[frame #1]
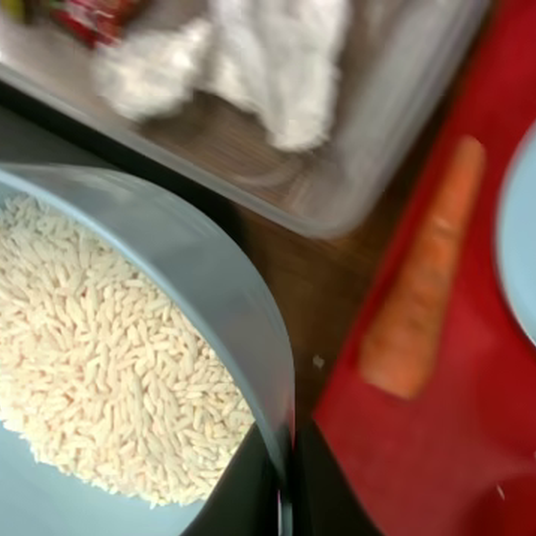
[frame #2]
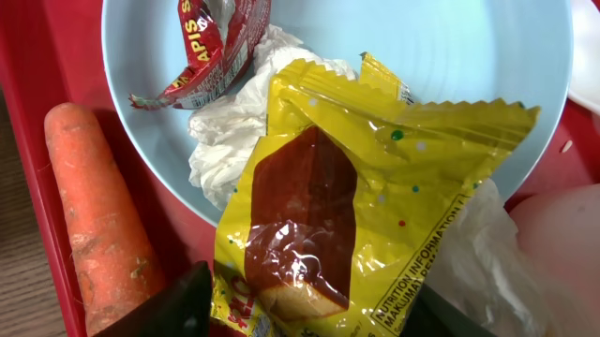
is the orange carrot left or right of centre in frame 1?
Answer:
right
